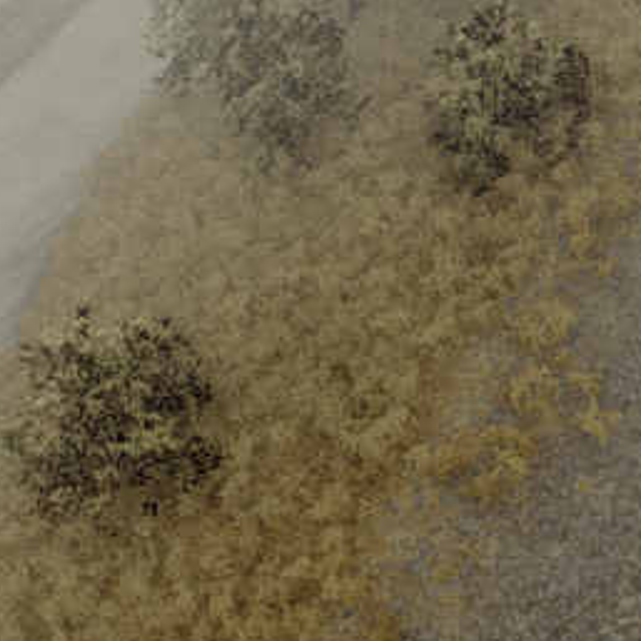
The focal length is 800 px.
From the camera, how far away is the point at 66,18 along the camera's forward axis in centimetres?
3339

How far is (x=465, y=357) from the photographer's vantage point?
12425 millimetres

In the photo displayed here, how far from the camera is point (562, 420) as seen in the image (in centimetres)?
1093

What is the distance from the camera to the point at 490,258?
13914 millimetres

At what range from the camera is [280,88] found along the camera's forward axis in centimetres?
1695

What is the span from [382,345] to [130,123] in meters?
12.6

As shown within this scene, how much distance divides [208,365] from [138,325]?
9.56 feet

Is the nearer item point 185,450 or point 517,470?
point 517,470

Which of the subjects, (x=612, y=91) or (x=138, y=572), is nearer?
(x=138, y=572)

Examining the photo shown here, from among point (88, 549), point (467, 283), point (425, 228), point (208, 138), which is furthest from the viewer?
point (208, 138)

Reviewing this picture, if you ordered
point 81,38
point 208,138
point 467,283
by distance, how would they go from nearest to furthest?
point 467,283 < point 208,138 < point 81,38

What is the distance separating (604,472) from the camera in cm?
1018

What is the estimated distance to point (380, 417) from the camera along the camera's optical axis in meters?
12.2

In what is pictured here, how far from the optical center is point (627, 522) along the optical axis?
962cm

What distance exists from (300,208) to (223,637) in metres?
9.24

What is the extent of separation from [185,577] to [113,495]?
2435 mm

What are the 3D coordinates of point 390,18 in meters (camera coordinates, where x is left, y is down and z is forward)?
(-1.52, -7.11, 20.27)

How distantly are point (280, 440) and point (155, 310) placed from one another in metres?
5.31

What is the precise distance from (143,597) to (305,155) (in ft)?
34.9

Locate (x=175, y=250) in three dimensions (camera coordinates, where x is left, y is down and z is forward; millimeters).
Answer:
(3133, -1432, 16879)

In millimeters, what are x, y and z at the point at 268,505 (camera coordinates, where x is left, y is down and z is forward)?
(809, 2756, 11592)

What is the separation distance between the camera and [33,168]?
2449 centimetres

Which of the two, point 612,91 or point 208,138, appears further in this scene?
point 208,138
